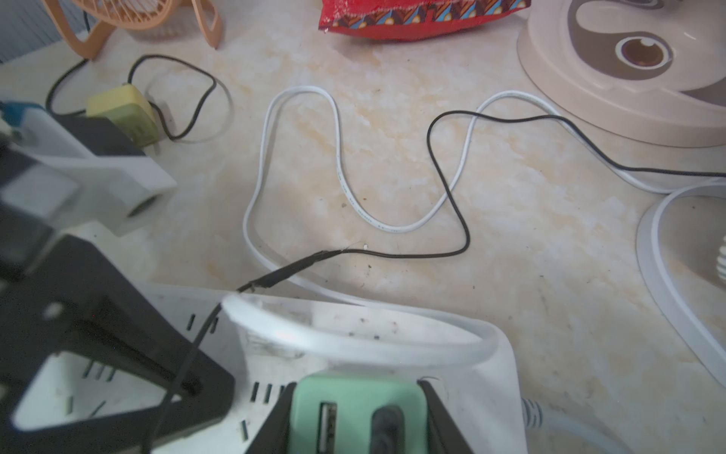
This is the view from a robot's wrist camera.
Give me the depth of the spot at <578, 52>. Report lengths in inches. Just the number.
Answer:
8.7
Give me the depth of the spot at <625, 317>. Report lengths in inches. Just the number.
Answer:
5.7
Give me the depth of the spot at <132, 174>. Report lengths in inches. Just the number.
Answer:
4.0
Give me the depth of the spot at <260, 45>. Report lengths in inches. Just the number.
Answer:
10.4
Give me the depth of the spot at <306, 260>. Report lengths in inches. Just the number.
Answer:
6.5
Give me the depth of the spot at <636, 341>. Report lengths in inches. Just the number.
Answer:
5.5
